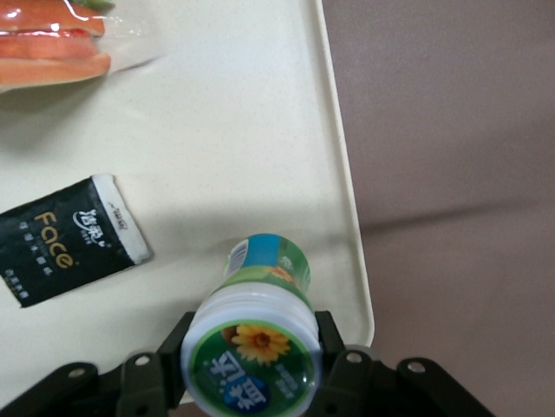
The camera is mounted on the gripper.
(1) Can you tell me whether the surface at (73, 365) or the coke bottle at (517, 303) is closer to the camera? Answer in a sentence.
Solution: This photo doesn't show any coke bottle.
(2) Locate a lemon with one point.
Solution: I can't tell, because I don't see any lemon.
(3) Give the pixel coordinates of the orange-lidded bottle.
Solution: I'd need a view that shows the orange-lidded bottle, and this one doesn't.
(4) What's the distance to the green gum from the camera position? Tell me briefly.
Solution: Around 12.1 centimetres.
